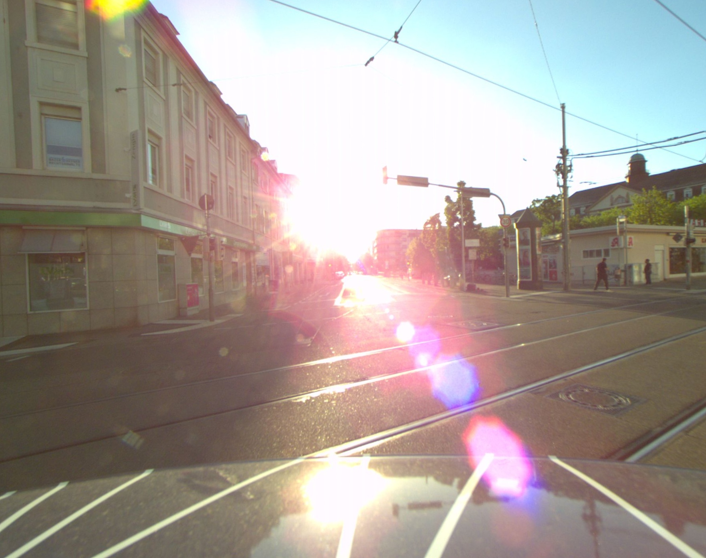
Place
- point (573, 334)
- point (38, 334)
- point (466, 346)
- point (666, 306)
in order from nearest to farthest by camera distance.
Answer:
1. point (466, 346)
2. point (573, 334)
3. point (38, 334)
4. point (666, 306)

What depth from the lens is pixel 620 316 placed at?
1130 centimetres

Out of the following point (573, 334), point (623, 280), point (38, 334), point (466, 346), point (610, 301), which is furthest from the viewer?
point (623, 280)

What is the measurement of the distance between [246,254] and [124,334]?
48.4 ft

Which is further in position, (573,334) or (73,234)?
(73,234)

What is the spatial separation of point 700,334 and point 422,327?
253 inches

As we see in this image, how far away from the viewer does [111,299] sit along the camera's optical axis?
11913mm

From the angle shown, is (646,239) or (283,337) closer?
(283,337)

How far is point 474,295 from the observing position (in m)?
24.9

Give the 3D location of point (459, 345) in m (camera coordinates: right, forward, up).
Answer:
(2.35, 7.88, -1.46)

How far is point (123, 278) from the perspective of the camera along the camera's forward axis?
12.0m

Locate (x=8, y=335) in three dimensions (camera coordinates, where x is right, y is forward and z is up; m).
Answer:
(-9.91, 10.94, -1.62)

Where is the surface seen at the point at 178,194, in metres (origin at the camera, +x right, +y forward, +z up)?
(-7.25, 15.45, 3.54)

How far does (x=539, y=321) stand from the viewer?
10.8 m

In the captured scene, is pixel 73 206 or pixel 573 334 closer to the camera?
pixel 573 334

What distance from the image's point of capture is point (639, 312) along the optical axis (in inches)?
481

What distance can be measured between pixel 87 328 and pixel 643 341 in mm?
15085

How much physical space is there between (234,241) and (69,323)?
10342mm

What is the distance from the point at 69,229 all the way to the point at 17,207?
1387mm

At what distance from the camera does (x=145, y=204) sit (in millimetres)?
13049

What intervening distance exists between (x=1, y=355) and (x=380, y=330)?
9277 millimetres

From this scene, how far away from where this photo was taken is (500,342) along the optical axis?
8037 millimetres

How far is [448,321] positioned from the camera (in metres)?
11.6
